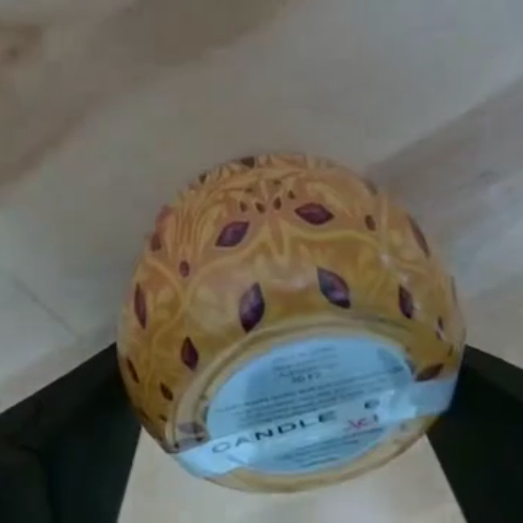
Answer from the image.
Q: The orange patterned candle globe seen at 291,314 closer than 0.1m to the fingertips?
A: Yes
